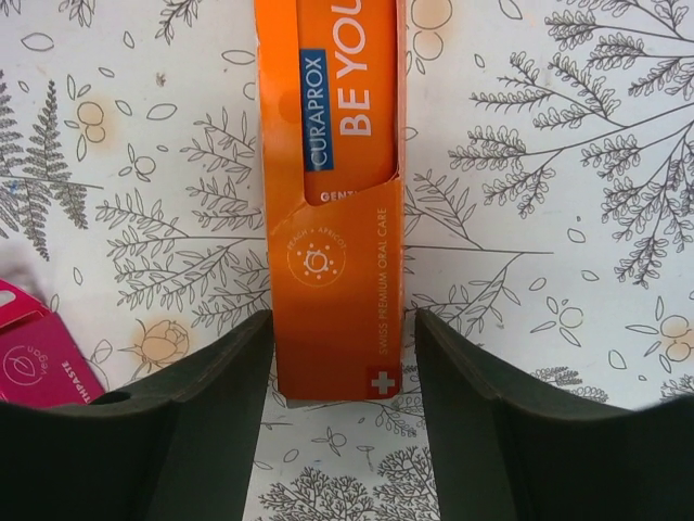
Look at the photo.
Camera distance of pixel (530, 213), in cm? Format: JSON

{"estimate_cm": 14.4}

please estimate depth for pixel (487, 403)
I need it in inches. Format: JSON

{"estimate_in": 2.8}

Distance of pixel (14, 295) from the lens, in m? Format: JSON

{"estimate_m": 0.147}

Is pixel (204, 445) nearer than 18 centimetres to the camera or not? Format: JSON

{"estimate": true}

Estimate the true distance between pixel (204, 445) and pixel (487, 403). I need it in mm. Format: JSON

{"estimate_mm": 50}

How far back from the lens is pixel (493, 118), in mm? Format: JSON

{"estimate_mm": 139}

